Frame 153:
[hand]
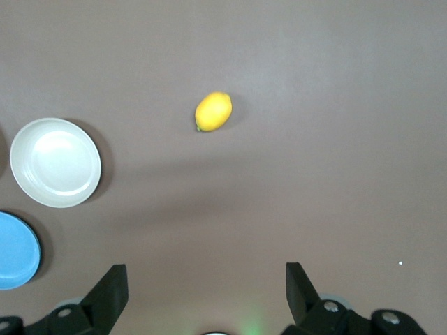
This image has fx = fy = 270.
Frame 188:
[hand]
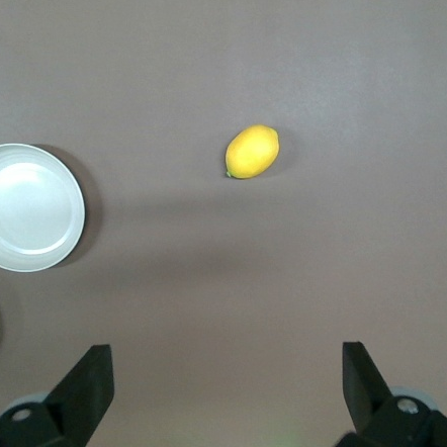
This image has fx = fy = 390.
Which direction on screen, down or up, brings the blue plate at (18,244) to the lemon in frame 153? up
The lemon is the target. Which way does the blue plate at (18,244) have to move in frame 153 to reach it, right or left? right
